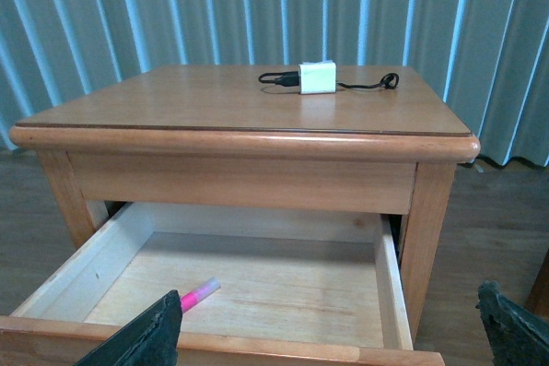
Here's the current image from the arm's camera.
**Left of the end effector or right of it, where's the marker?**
From what I can see, left.

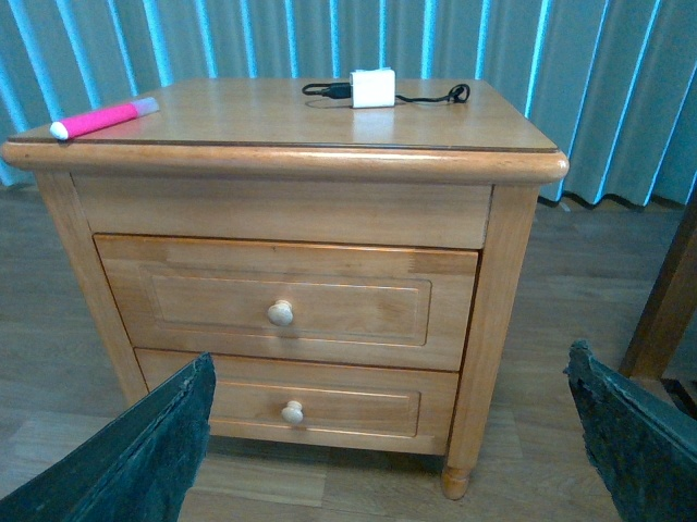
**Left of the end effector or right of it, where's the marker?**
From what I can see, left.

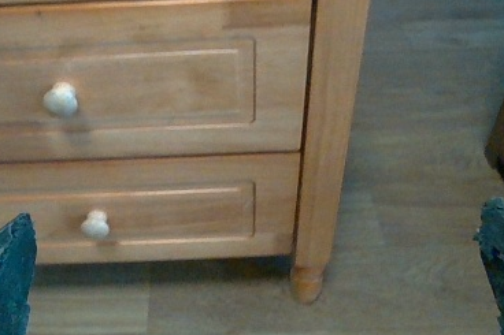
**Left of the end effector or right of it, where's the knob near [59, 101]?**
From what I can see, left.

